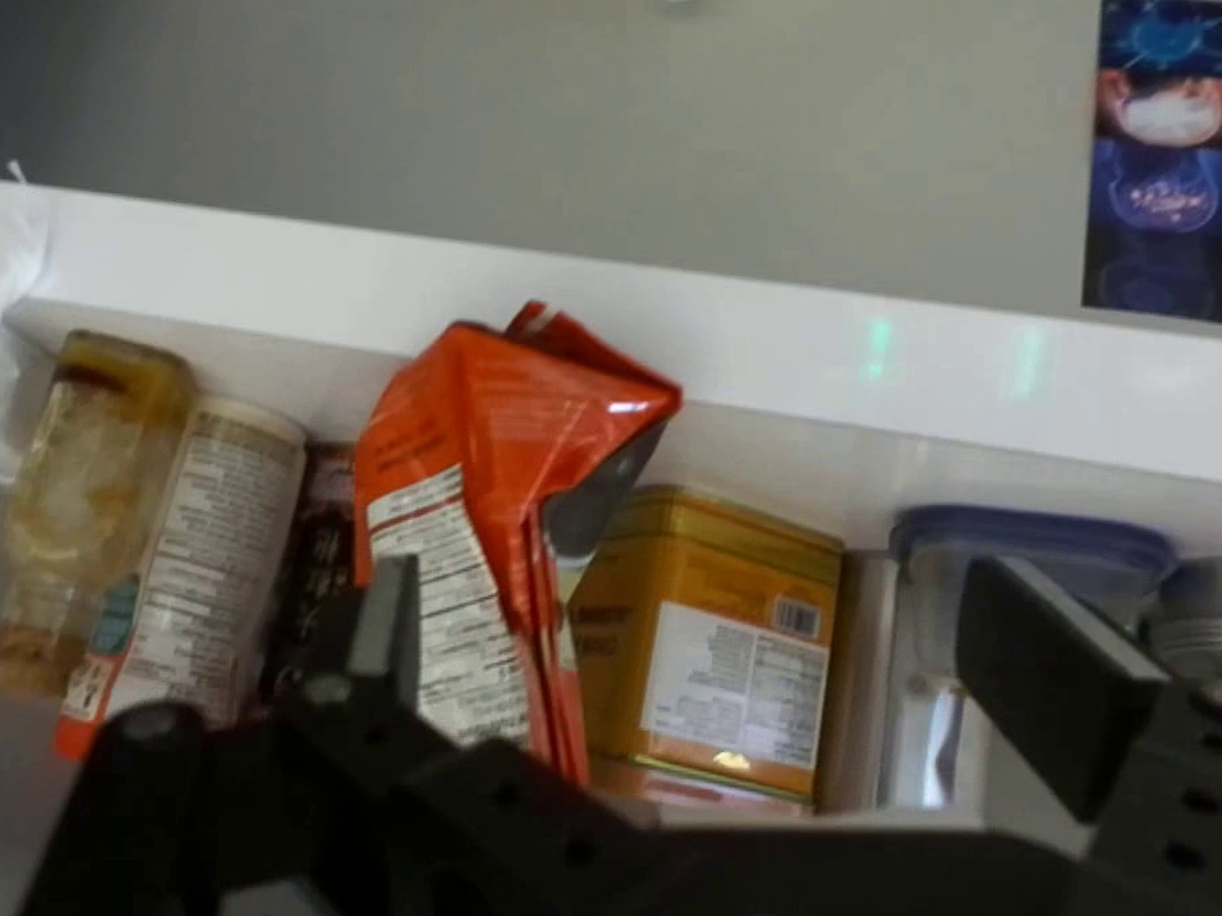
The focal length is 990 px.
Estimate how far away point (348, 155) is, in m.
0.552
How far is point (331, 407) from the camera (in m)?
0.363
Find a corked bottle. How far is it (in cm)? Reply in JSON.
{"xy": [101, 454], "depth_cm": 32.9}
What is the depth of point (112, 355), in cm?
33.3
